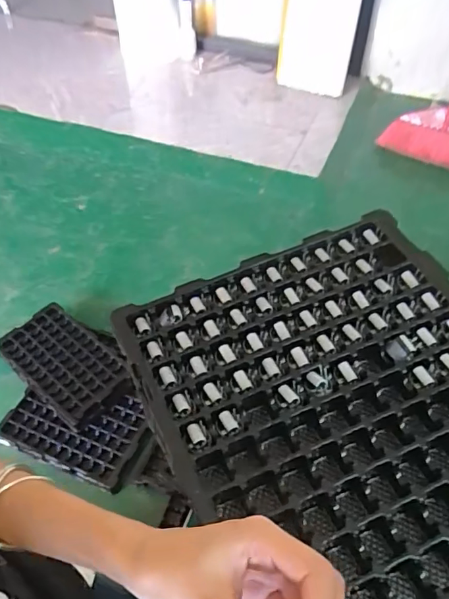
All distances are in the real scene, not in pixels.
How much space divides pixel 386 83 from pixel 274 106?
550 mm

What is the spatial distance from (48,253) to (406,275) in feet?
4.903

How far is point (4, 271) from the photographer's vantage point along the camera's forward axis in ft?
5.752

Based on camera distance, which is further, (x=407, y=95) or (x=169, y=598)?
(x=407, y=95)

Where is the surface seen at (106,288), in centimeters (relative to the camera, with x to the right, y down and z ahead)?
(-40.8, -2.6, 171.7)

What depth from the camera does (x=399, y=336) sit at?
1.683ft

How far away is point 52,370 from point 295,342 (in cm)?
102.1

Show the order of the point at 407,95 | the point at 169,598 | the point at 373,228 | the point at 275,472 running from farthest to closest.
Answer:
the point at 407,95, the point at 373,228, the point at 275,472, the point at 169,598

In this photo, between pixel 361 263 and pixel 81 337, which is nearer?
pixel 361 263

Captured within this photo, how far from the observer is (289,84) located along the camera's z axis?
253.1 cm

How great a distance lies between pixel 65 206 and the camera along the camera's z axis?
2.008 m

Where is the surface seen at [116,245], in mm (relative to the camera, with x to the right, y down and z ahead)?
(-396, -182, 1839)

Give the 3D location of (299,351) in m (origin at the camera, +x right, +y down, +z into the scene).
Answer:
(0.077, 0.057, 0.508)

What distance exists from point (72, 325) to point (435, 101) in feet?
6.319

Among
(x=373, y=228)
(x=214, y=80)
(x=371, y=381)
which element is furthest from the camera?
(x=214, y=80)

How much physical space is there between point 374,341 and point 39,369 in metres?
1.084

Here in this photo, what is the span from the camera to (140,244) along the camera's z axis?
186.4 cm

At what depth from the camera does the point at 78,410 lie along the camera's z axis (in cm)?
125.7

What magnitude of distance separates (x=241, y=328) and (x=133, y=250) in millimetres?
1365

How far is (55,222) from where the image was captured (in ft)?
6.441

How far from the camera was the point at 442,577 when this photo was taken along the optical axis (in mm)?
374

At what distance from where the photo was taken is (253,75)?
264.0 centimetres

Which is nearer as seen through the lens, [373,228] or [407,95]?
[373,228]
